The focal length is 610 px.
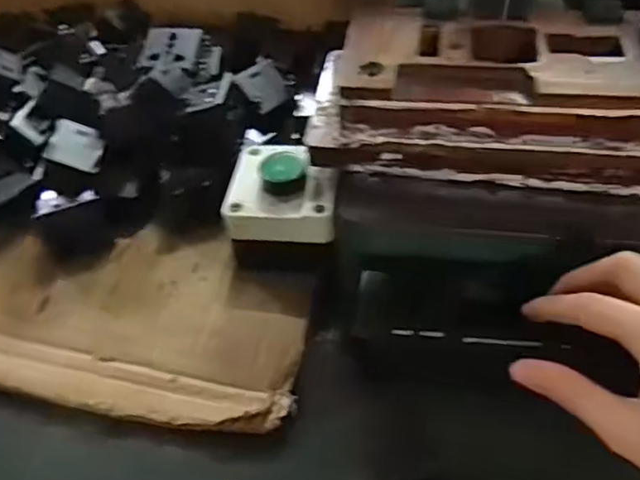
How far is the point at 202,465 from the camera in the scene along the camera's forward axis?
0.32 m

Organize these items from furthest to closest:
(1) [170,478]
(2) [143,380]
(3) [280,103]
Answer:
(3) [280,103]
(2) [143,380]
(1) [170,478]

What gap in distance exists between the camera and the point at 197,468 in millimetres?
315

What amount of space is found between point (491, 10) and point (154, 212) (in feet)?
0.96

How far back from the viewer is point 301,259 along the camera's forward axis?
38.8 centimetres

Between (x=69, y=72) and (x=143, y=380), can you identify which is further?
(x=69, y=72)

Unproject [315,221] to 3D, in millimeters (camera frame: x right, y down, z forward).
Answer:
(-3, -11, 360)

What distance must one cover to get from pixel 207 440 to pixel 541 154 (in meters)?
0.24

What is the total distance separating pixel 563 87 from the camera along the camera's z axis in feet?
1.07

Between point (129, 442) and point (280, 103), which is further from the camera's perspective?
point (280, 103)

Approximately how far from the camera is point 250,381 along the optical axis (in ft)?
1.13

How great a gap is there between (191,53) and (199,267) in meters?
0.16

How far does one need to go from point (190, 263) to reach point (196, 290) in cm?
2.3

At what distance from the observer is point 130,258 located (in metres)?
0.41

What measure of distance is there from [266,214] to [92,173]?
0.14m

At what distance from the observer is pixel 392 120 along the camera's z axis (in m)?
0.34

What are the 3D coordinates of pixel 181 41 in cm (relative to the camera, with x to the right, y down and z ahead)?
(-10.0, -14.3, 44.2)

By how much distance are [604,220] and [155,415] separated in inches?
10.35

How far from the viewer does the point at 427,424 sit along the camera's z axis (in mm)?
317

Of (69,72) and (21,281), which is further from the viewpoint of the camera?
(69,72)

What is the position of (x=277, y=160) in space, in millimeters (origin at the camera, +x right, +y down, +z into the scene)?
(-27, -49, 381)

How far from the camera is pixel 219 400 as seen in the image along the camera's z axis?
0.34 meters

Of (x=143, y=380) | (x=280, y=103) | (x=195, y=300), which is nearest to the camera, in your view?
(x=143, y=380)
